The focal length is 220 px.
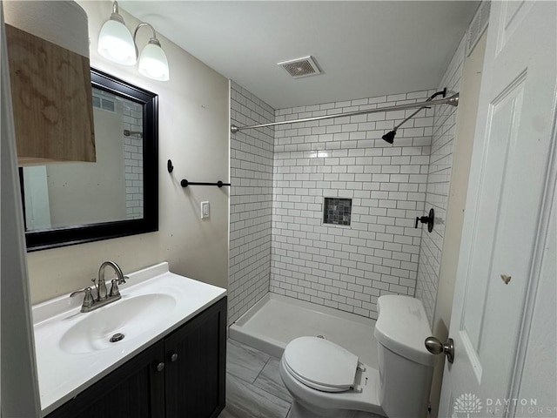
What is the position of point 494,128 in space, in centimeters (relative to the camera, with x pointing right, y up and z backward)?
(53, 20, -55)

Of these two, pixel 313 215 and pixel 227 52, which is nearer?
pixel 227 52

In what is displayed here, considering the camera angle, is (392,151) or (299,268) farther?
(299,268)

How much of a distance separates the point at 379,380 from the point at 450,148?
4.53 ft

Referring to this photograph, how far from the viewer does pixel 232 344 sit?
202 centimetres

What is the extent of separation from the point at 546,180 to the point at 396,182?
188 centimetres

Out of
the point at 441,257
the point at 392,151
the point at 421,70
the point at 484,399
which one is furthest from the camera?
the point at 392,151

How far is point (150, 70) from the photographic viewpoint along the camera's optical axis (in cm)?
116

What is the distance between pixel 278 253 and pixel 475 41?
2320 millimetres

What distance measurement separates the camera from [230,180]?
1959mm

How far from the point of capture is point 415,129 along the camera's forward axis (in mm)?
1977

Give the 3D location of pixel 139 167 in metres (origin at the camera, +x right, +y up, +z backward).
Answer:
(-0.78, 0.23, -1.26)

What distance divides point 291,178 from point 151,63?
1649mm

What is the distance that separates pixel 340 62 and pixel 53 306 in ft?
6.78

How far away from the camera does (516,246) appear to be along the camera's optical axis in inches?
16.1

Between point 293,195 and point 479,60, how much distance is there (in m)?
1.78

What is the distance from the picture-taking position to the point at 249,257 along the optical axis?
7.68 feet

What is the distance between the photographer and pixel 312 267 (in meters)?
2.53

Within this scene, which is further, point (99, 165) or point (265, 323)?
point (265, 323)

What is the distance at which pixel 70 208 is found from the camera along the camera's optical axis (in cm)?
101

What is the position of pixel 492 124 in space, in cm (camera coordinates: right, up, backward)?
(54, 21, -57)

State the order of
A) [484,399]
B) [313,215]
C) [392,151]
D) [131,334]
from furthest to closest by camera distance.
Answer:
[313,215] → [392,151] → [131,334] → [484,399]

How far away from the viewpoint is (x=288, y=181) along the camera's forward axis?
2.56 m
